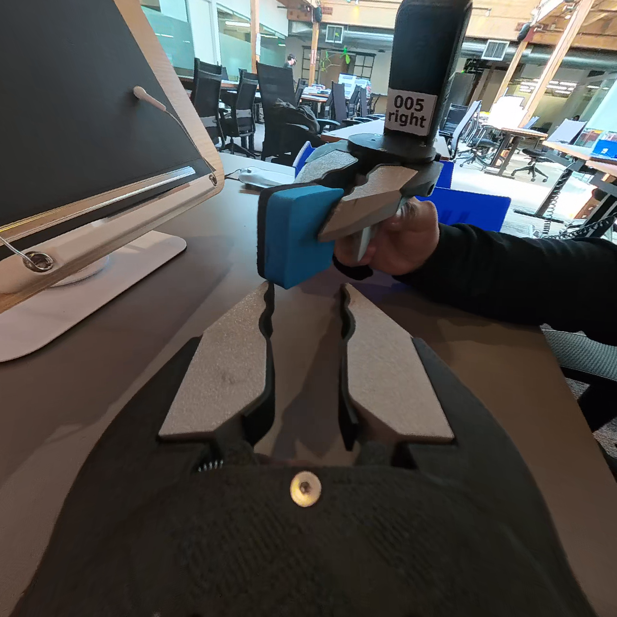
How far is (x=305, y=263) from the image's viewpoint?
0.480ft

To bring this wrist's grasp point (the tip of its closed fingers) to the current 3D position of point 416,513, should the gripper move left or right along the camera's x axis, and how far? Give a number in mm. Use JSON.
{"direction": "right", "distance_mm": 20}

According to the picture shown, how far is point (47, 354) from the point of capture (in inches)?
7.93

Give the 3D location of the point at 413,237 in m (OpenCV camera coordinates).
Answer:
(0.100, -0.068, 0.247)

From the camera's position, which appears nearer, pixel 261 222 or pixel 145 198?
pixel 261 222

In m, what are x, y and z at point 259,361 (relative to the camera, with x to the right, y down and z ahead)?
(-0.016, 0.017, 0.083)

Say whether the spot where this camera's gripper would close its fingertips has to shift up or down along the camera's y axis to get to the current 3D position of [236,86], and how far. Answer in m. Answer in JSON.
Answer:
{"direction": "up", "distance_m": 2.746}

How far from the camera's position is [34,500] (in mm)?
135

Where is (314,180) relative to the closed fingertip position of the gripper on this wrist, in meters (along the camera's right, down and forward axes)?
(0.004, -0.065, 0.010)

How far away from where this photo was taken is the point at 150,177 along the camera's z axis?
0.23 meters

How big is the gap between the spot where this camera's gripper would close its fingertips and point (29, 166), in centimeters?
18.2

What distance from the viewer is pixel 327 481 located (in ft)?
0.17

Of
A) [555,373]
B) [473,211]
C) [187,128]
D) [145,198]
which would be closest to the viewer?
[145,198]

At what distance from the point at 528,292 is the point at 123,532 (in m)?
0.37

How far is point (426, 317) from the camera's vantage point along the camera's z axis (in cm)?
29.2

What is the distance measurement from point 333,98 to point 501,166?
3.85m

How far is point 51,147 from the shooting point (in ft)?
0.55

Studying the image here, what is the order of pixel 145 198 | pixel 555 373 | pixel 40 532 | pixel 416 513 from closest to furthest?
pixel 416 513 → pixel 40 532 → pixel 145 198 → pixel 555 373

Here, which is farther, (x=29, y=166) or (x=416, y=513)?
(x=29, y=166)

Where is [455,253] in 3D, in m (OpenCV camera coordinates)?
(0.160, -0.060, 0.282)

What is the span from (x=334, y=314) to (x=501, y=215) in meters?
0.27

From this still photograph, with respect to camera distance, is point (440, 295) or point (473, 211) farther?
point (473, 211)

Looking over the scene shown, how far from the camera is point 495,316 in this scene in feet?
0.99

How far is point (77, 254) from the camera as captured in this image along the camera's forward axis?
0.509 feet

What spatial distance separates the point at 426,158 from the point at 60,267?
0.25 m

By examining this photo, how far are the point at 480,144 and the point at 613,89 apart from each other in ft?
6.06

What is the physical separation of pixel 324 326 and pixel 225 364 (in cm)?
18.3
